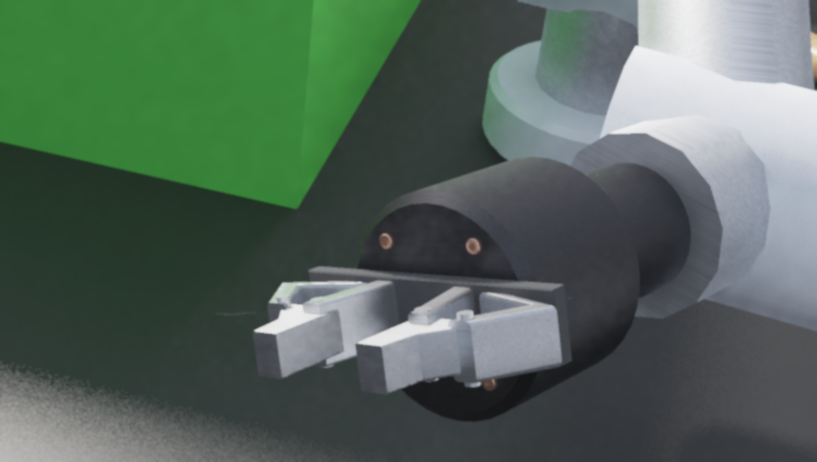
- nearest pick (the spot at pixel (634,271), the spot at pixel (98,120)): The spot at pixel (634,271)
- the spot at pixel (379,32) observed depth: 840mm
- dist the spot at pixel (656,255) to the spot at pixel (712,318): 204mm
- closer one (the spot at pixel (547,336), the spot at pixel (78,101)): The spot at pixel (547,336)
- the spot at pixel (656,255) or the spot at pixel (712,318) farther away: The spot at pixel (712,318)
